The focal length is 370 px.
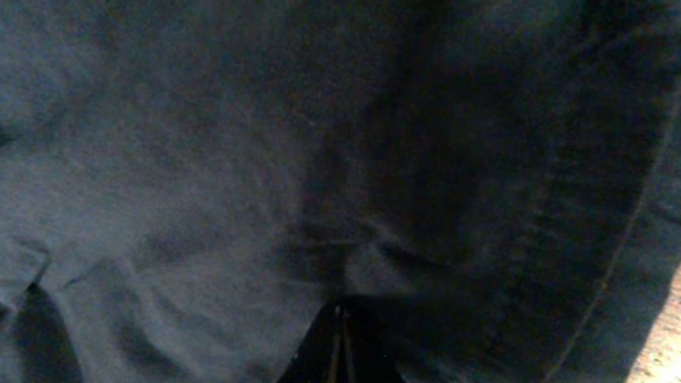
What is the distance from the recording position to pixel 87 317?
5.43 inches

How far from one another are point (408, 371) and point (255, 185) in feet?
0.20

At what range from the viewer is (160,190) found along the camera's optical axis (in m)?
0.12

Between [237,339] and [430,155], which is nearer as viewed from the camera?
[430,155]

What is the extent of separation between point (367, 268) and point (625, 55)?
0.224 feet

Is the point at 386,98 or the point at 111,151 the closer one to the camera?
the point at 386,98

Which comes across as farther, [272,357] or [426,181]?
[272,357]

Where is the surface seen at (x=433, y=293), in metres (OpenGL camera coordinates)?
(0.022, -0.024, -0.086)

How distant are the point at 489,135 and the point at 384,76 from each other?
2.7 cm

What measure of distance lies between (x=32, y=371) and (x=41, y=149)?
0.304ft

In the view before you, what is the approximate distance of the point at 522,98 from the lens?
3.03 inches

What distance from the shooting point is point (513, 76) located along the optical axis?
7.5cm

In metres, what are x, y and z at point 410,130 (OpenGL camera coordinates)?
(0.016, 0.014, -0.084)

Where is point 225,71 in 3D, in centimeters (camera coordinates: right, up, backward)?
(-3.1, 3.2, -9.8)

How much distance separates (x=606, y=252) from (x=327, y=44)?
2.94 inches

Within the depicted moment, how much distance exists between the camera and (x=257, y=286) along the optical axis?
10.5cm

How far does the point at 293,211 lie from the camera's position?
9.6 cm

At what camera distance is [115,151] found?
4.68 inches

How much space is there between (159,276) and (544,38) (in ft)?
0.41

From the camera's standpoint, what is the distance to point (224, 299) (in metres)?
0.11

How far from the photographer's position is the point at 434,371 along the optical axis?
0.09 m
